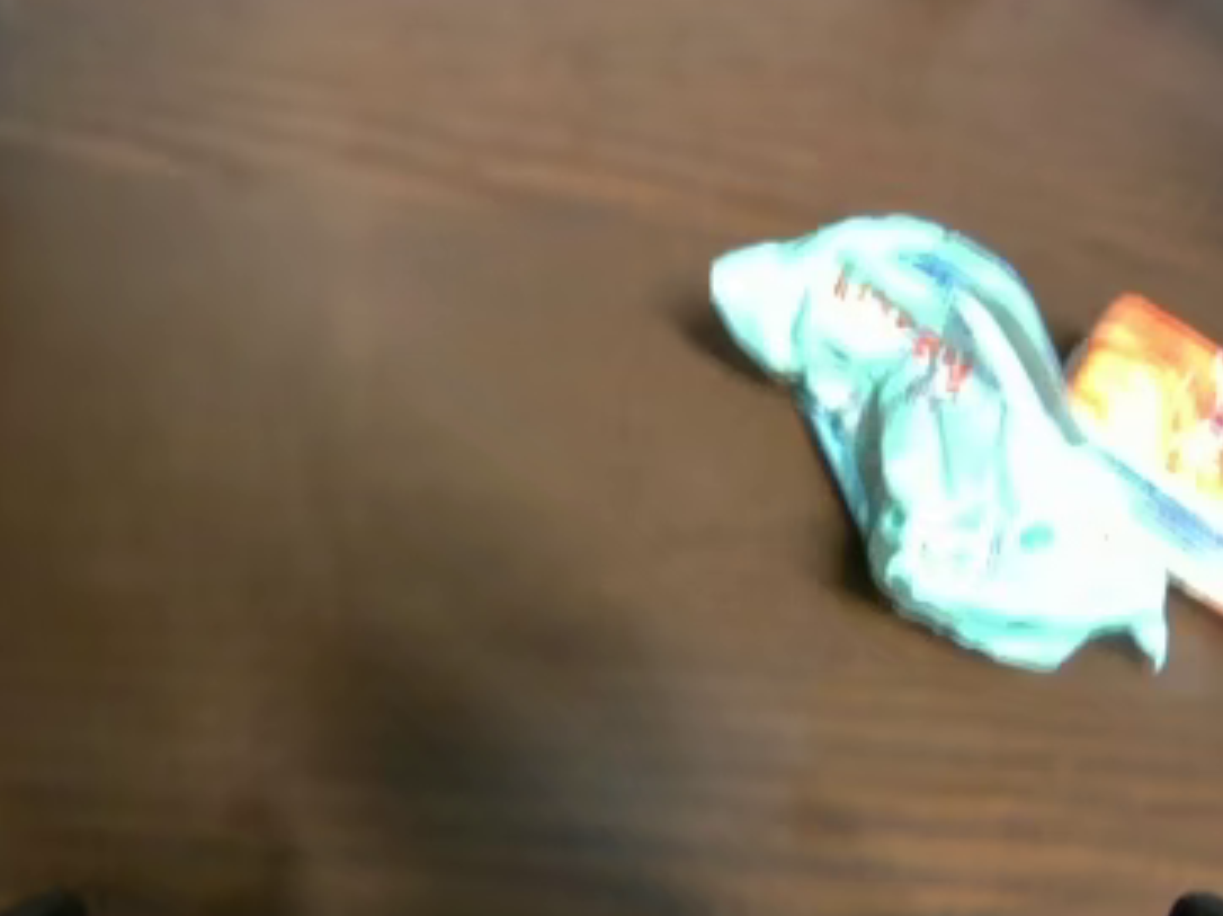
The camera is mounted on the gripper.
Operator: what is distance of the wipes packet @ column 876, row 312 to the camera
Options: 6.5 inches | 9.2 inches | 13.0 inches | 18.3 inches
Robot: 9.2 inches
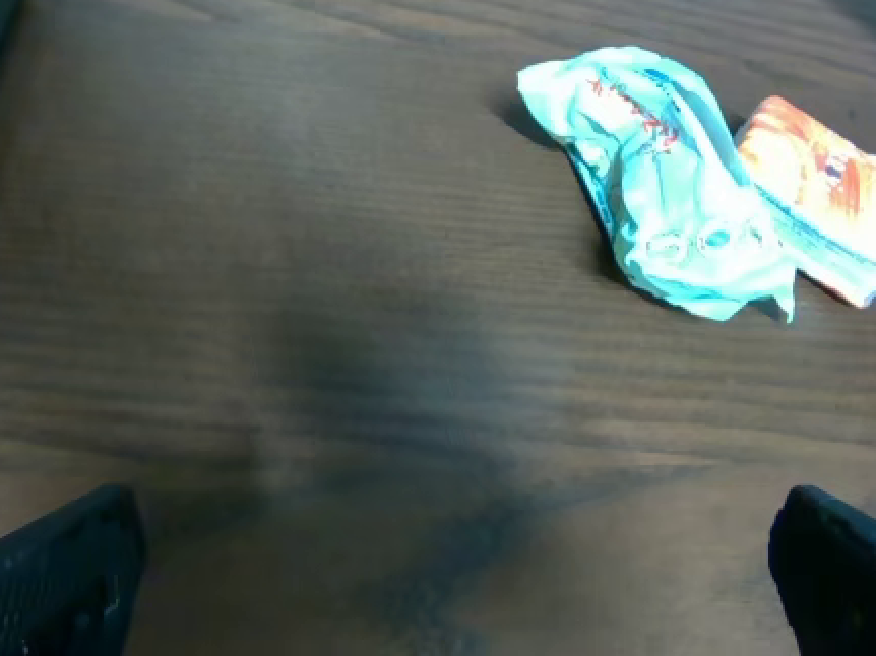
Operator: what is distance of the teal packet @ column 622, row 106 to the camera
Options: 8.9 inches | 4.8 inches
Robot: 8.9 inches
